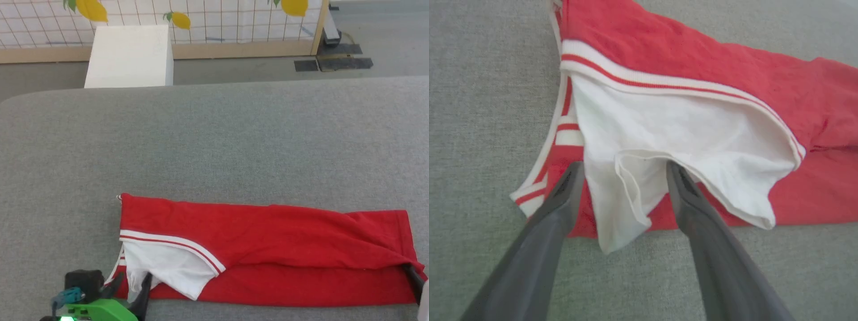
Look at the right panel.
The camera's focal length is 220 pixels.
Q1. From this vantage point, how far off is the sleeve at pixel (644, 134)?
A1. 122mm

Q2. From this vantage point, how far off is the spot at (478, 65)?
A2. 123mm

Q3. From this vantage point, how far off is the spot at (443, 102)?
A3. 109mm

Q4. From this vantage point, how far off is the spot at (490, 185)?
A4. 104mm

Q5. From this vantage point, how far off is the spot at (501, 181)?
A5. 107mm

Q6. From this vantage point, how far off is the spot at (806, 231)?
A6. 163mm

